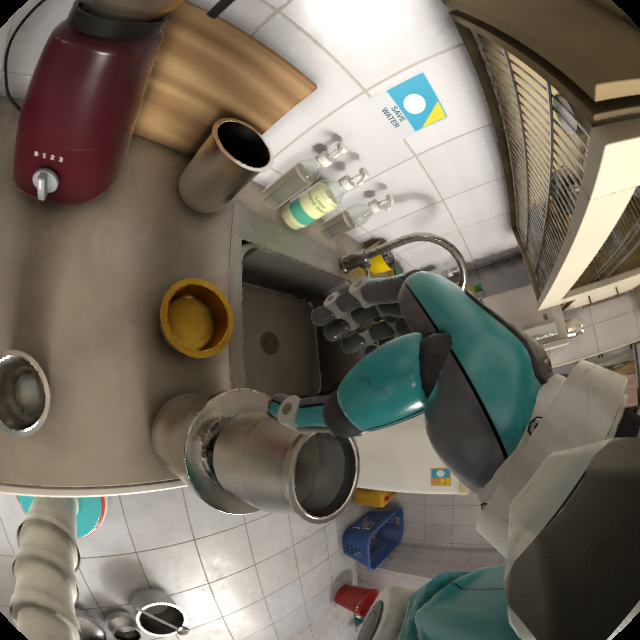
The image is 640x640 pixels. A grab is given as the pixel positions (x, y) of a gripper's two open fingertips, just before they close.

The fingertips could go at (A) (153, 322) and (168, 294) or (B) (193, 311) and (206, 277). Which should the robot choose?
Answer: B

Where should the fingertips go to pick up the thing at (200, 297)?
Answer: [[167, 283], [179, 304]]

